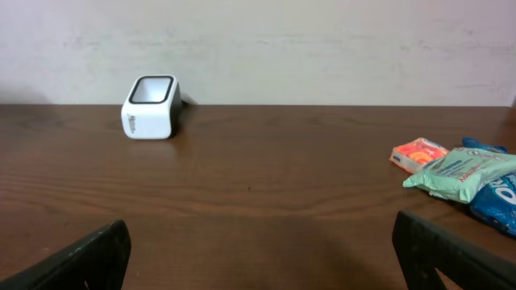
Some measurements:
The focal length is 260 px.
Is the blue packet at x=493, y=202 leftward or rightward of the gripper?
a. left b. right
b
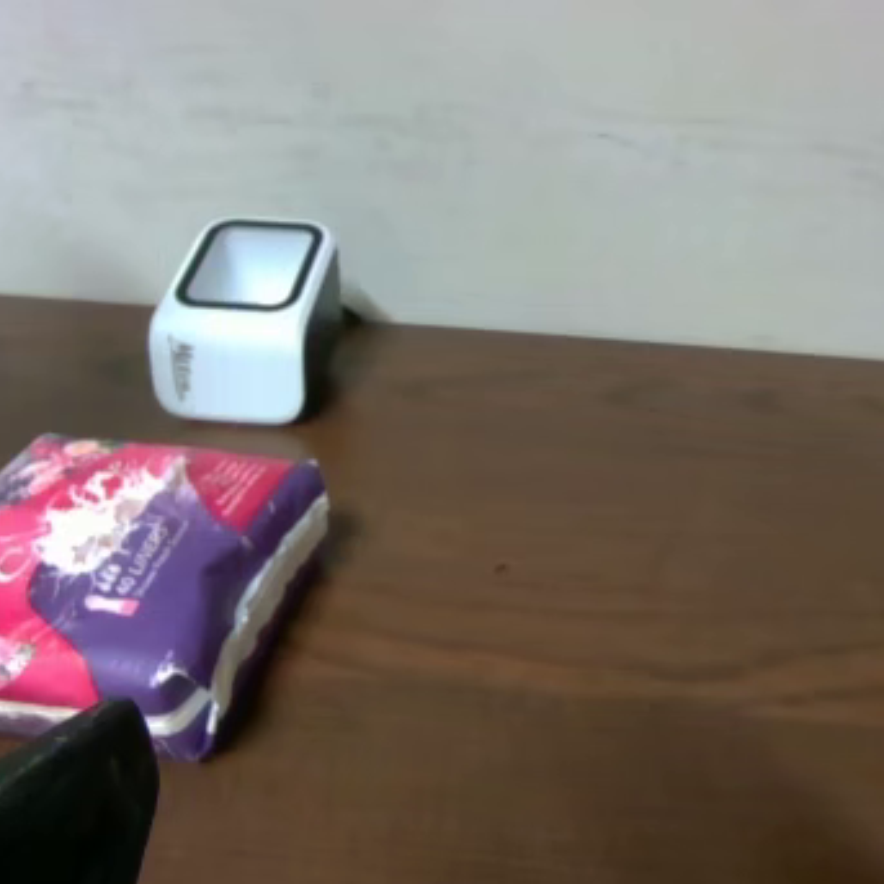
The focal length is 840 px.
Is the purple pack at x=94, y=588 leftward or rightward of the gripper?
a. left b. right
a
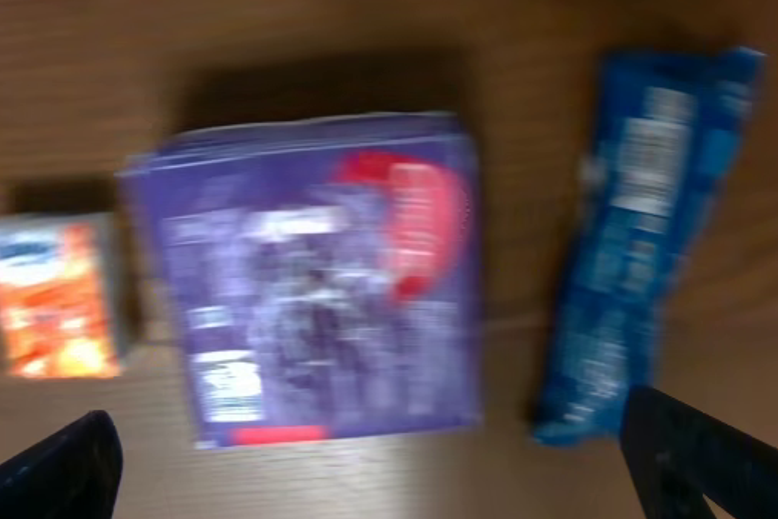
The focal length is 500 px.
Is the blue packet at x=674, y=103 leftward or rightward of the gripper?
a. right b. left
a
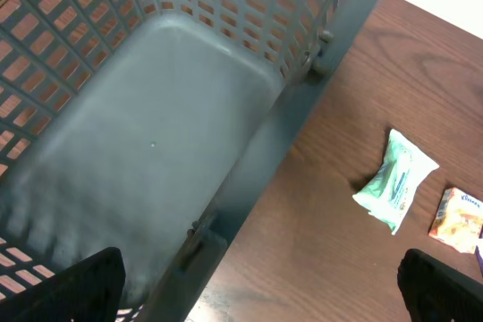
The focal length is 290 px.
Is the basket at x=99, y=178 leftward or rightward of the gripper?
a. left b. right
a
